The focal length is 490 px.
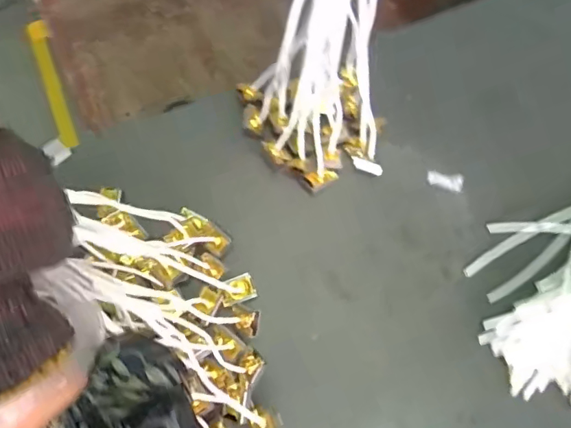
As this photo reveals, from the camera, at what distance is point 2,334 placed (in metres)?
0.178

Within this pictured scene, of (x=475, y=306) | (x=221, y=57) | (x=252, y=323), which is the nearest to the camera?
(x=252, y=323)

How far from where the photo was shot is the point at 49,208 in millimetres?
187

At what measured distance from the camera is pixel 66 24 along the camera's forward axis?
155.9 cm

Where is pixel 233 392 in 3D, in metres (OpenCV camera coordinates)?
(-0.048, 0.166, 0.454)

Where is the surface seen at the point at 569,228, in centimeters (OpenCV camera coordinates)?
(31.8, 1.6, 54.8)

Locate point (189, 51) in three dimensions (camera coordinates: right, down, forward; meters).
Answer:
(-0.299, -0.507, 1.529)

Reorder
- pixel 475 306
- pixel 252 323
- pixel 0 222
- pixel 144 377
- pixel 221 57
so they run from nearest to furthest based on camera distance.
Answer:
pixel 0 222 → pixel 144 377 → pixel 252 323 → pixel 475 306 → pixel 221 57

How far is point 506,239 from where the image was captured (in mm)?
558

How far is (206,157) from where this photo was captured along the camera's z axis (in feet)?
2.062

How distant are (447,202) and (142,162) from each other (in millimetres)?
379

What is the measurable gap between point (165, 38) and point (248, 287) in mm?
1256

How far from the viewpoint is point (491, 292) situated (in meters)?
0.530

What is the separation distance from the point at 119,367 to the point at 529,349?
41.8 cm

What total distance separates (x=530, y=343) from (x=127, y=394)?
1.360 ft

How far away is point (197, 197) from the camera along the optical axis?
24.55 inches

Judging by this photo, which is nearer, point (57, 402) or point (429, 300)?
point (57, 402)

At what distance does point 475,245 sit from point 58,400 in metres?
0.479

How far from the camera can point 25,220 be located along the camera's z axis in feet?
0.580

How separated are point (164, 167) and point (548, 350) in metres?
0.478

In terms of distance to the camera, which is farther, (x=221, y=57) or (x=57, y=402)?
(x=221, y=57)

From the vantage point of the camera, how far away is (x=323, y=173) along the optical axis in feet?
1.939

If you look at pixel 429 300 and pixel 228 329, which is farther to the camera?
pixel 429 300
